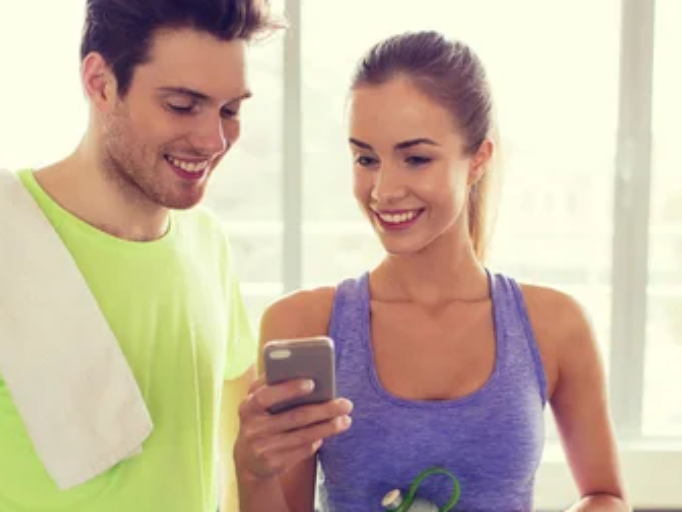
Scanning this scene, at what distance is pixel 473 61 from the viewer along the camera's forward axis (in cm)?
116

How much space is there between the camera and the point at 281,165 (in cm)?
366

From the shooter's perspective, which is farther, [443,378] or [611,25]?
[611,25]

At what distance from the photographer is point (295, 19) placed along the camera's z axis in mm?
3637

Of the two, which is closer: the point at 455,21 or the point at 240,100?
the point at 240,100

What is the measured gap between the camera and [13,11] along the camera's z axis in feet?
12.5

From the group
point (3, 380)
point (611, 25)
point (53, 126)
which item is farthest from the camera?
point (53, 126)

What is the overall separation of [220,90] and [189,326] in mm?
272

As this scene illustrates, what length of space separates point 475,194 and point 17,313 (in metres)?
0.59

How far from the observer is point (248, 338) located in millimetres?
1307

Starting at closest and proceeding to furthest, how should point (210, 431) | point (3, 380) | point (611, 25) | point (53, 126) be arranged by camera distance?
1. point (3, 380)
2. point (210, 431)
3. point (611, 25)
4. point (53, 126)

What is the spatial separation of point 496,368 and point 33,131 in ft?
11.1

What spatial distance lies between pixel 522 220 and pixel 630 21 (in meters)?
1.00

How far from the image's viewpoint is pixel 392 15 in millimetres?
3760

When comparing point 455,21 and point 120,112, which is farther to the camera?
point 455,21

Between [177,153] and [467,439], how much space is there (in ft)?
1.49

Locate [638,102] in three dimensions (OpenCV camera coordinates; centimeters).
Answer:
(113, -58, 363)

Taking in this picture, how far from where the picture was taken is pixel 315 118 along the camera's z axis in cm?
370

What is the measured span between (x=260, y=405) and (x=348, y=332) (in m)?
0.20

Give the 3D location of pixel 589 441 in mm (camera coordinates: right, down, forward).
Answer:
(295, 220, 1119)

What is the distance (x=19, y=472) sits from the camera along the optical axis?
97 cm

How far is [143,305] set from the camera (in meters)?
1.06

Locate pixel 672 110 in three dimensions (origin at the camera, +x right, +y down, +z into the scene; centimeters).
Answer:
(127, -56, 364)
